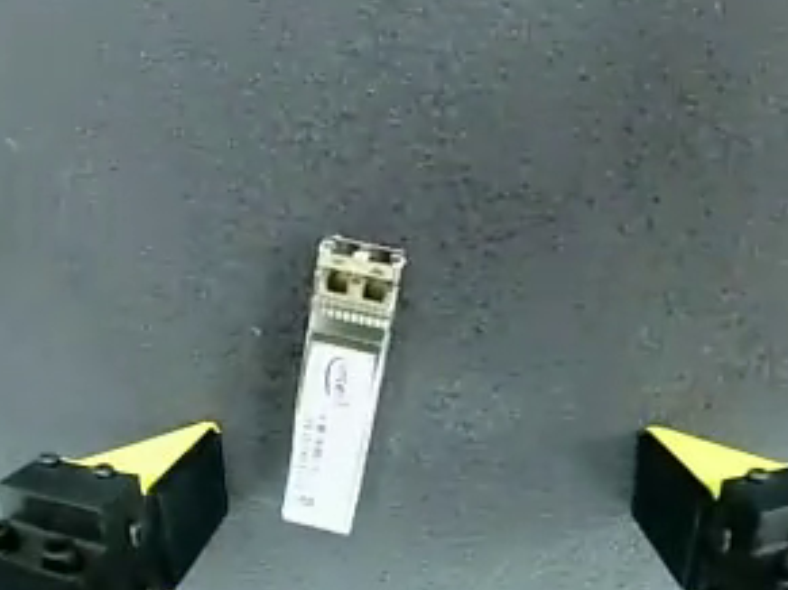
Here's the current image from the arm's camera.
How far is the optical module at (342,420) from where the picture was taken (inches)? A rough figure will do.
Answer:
Looks like 4 in.
